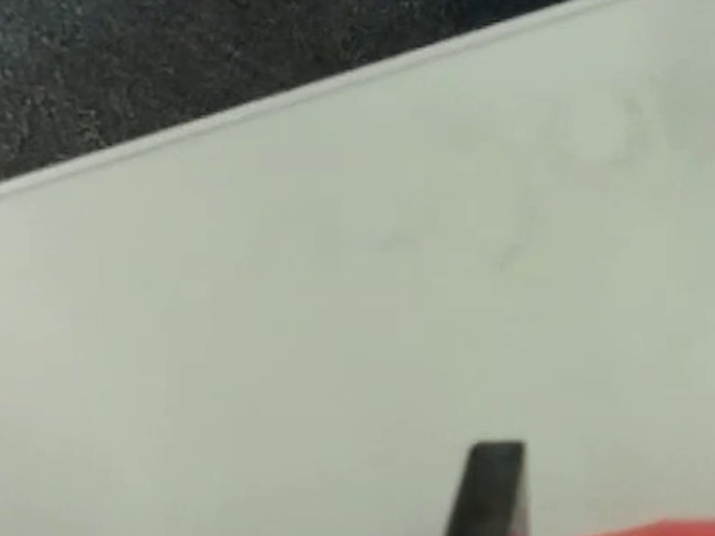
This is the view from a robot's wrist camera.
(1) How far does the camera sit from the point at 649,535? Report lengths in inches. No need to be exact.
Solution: Roughly 8 in.
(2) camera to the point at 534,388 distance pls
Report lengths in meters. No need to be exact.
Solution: Looks like 0.20 m.
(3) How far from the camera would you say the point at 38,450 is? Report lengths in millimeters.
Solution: Somewhere near 221 mm.
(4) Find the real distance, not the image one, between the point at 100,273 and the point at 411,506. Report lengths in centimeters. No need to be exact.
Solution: roughly 6 cm
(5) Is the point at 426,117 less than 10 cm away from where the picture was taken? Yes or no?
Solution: no
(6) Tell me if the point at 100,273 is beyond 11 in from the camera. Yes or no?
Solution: no
